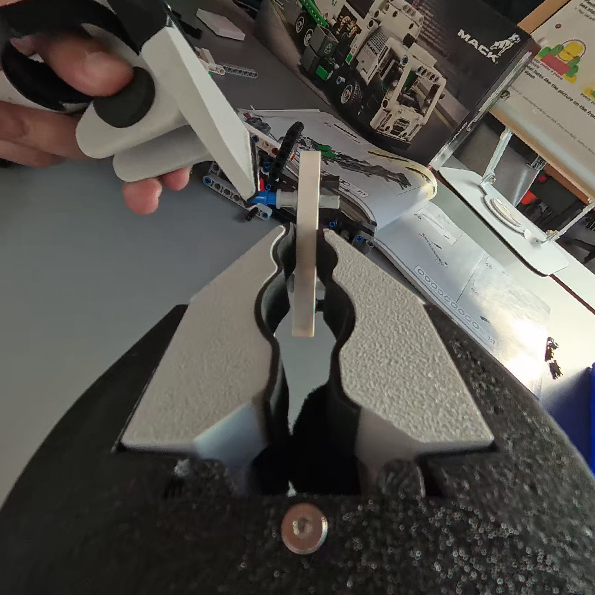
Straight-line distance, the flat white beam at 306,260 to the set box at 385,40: 0.44 m.
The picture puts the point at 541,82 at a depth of 0.44 m.
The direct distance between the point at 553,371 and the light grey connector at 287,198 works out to 0.33 m.
